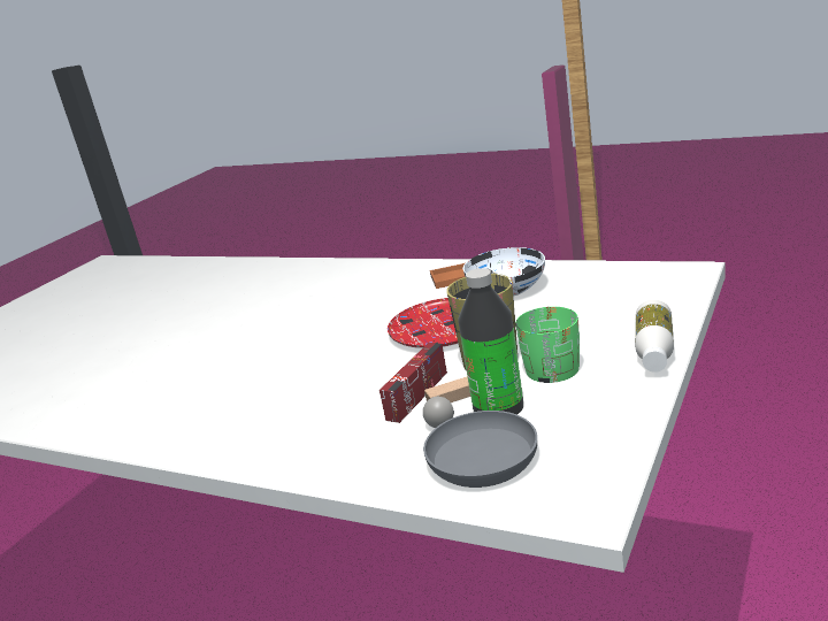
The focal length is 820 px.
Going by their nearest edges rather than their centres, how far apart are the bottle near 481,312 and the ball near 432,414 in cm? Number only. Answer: 2.7
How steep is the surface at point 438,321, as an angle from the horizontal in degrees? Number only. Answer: 0
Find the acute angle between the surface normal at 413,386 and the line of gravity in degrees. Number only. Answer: 90
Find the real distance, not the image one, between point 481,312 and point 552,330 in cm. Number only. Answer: 19.9
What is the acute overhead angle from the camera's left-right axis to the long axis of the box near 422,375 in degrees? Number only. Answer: 60
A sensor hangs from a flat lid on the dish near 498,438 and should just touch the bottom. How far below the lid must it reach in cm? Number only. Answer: 2.0
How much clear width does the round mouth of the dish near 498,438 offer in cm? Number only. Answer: 12.8
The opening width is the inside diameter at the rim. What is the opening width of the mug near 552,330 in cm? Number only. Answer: 8.0
